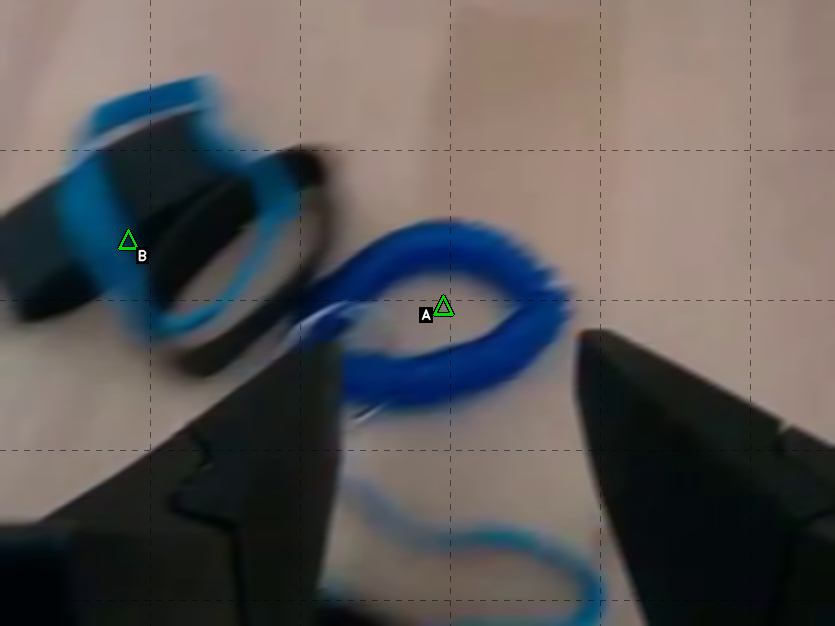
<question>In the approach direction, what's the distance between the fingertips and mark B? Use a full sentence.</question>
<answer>The forward distance from the fingertips along the gripper's axis to mark B is 4.5 centimeters.</answer>
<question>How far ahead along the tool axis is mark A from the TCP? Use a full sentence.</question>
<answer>The forward offset of mark A from the gripper's fingertips along the gripper's pointing direction is 5.7 centimeters.</answer>
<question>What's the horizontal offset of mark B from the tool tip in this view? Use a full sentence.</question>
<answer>Measured sideways from the fingers, the position of mark B is 6.3 centimeters to the left.</answer>
